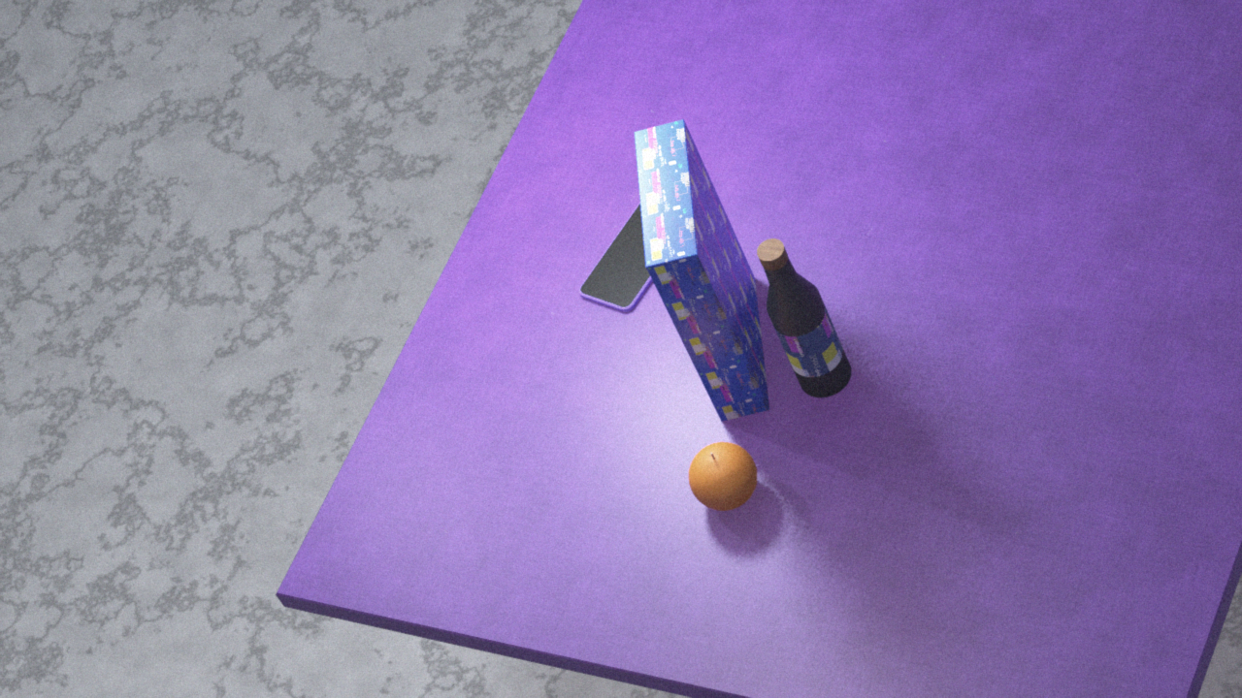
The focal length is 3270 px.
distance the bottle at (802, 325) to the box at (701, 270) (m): 0.15
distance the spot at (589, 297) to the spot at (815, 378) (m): 0.34
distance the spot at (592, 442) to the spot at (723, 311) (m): 0.28
